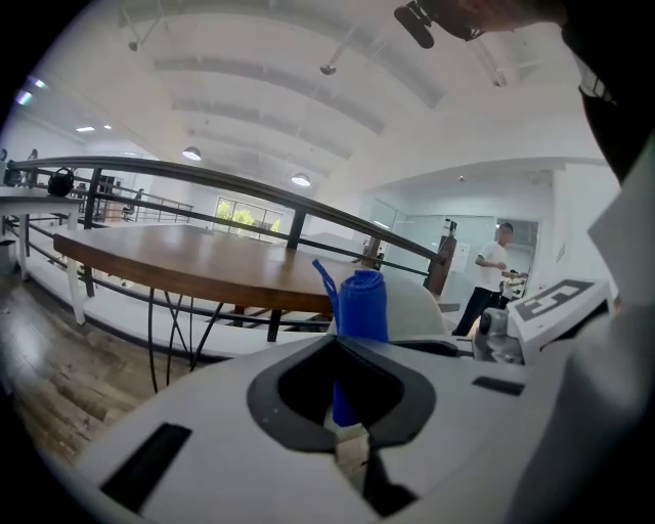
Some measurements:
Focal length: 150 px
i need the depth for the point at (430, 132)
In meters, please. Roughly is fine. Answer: 1.72 m or so.
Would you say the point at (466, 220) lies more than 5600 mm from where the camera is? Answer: No.
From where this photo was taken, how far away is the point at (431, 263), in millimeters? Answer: About 1418 mm.
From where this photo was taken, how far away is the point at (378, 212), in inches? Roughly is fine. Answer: Looks like 159 in.
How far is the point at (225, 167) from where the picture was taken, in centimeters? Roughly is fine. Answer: That's 511 cm.
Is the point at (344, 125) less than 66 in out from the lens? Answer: No.
